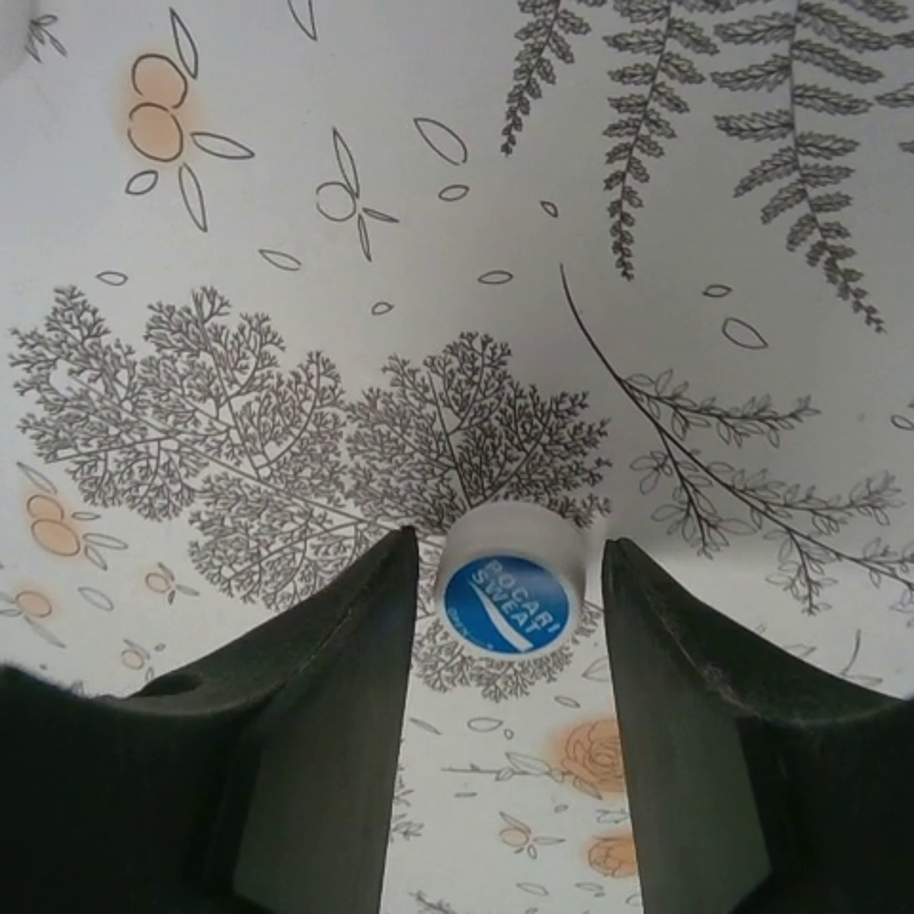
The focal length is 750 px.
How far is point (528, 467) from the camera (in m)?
0.15
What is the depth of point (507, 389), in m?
0.14
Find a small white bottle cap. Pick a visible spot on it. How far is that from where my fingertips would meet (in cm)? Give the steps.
Where the fingertips would meet: at (509, 550), depth: about 14.9 cm
Small white bottle cap: at (511, 572), depth: about 13.6 cm
Forward = object depth - fingertip depth = 13.6 - 14.9 = -1.3 cm
Right of the fingertips: about 0.1 cm
Down from the fingertips: about 0.2 cm
Straight-line distance = sqrt(forward^2 + right^2 + down^2) = sqrt((-1.3)^2 + 0.1^2 + 0.2^2) = 1.3 cm
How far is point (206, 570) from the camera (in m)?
0.17
